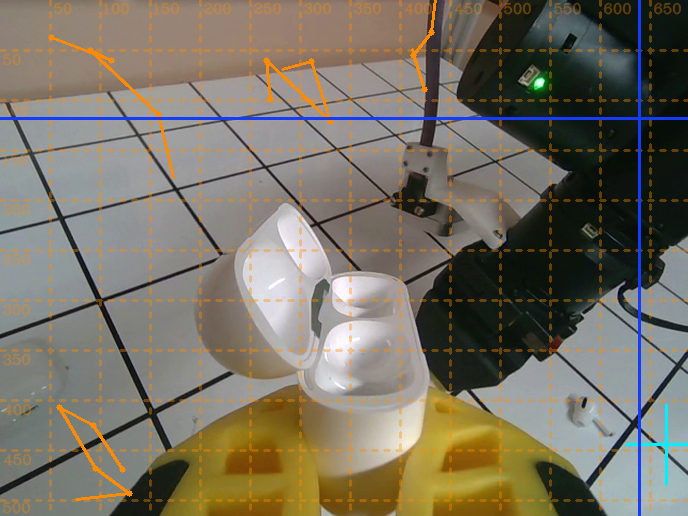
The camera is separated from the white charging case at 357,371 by seven centimetres.
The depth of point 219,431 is seven centimetres.
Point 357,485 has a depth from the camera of seven centimetres.
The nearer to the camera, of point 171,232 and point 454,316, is point 454,316.
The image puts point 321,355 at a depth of seven centimetres.
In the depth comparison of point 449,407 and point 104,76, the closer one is point 449,407.
